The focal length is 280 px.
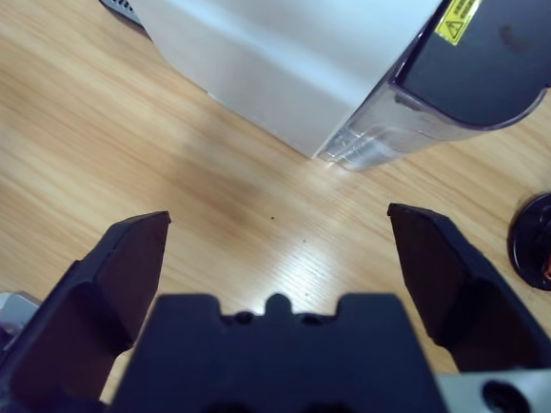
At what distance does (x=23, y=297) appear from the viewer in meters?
0.274

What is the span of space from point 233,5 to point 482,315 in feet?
0.535

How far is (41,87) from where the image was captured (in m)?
0.288

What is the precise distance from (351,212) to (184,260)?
0.599ft

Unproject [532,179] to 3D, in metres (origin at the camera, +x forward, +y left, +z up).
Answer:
(0.312, -0.287, 0.031)

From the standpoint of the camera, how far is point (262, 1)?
5.19 inches

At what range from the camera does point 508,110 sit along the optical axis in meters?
0.136

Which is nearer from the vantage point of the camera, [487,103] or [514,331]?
[514,331]

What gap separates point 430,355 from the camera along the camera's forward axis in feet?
0.950

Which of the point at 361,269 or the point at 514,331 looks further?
the point at 361,269

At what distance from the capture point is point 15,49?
0.288 metres

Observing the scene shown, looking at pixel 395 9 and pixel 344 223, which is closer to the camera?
pixel 395 9

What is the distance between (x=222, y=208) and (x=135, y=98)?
140 millimetres

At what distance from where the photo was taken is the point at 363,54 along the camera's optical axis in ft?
0.419

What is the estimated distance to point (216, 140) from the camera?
29.6cm

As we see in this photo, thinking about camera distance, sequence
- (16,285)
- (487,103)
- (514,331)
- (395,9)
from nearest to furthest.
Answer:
(514,331) → (395,9) → (487,103) → (16,285)

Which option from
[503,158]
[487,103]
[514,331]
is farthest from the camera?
[503,158]

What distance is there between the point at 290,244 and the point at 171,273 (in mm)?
127

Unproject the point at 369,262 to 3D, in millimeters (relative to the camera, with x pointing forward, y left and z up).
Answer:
(300, -101, -60)

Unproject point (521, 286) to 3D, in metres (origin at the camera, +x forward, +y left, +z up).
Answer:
(0.308, -0.279, -0.091)

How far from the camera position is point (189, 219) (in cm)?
29.1

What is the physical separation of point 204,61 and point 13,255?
271 millimetres

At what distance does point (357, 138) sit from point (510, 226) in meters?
0.238
